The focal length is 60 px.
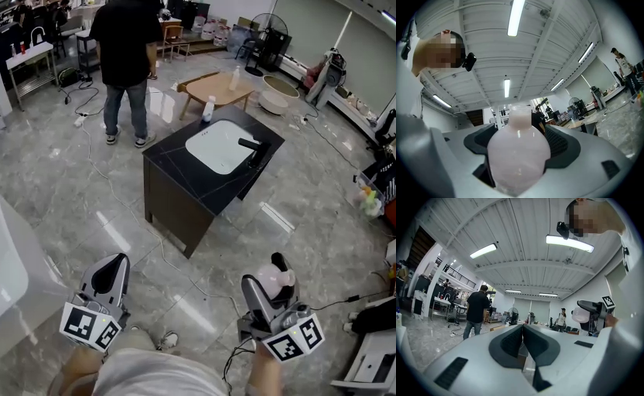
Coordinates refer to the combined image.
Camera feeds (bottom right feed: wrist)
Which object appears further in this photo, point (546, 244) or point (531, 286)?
point (531, 286)

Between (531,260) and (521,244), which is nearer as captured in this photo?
(521,244)

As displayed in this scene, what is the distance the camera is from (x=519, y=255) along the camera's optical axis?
1710 millimetres

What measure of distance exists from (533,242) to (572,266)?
4.636ft

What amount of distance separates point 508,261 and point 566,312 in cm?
475.3

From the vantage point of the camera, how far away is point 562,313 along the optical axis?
2509 millimetres

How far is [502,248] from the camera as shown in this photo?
4.973 ft

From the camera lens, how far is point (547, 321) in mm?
4414

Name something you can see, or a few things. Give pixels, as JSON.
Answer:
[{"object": "ribbed ceiling", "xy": [512, 232]}]

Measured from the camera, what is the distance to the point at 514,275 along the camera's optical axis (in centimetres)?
290.1

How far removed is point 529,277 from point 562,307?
3.834 meters

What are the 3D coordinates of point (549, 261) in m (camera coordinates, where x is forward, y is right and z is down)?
(1.638, 0.936, -1.151)

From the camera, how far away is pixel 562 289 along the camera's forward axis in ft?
10.099

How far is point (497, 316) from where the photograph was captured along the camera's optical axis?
4.592 m

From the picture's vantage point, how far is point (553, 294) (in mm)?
3311

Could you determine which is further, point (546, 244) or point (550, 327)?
point (550, 327)

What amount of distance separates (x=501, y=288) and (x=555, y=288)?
3.964m

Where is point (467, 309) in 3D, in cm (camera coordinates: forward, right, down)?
(104.2, -120.7, 31.3)
